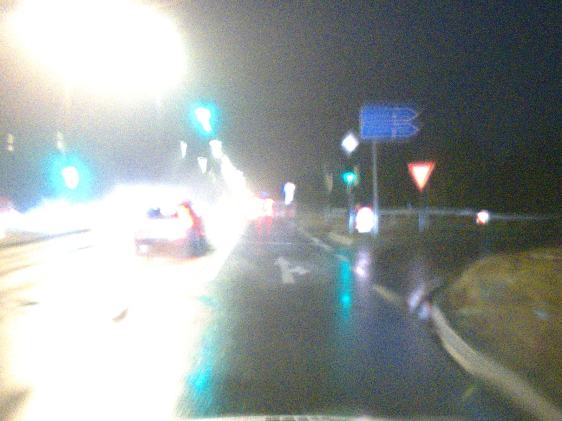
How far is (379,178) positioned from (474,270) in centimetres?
1233

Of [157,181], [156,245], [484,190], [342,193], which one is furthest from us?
[157,181]

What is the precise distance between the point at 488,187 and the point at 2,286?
1156 inches

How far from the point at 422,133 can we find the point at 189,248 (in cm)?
1350

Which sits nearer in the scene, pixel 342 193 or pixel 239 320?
pixel 239 320

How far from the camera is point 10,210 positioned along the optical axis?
40113 millimetres

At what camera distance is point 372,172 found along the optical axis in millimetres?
23197

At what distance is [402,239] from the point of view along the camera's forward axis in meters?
22.9

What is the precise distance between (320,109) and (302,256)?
1299 cm

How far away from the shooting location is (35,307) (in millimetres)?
7824

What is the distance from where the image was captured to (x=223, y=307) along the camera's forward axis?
7877mm

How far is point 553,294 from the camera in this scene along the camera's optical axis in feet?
27.1

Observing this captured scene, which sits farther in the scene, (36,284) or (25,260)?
(25,260)

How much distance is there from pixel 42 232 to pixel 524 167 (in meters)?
52.0

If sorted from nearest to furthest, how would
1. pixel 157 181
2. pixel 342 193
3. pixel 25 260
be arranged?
pixel 25 260
pixel 342 193
pixel 157 181

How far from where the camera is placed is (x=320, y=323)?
7.12m

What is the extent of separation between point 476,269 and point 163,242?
824 centimetres

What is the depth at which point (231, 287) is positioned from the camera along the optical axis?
957 cm

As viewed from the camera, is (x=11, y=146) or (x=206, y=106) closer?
(x=206, y=106)

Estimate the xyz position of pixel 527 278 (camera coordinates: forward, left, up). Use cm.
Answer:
(982, -426, -113)

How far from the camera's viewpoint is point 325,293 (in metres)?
9.34

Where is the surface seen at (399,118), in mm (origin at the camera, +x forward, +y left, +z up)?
(24962, -5212, 3882)

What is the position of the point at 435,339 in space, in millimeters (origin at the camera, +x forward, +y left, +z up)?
(6418, -1748, -1391)
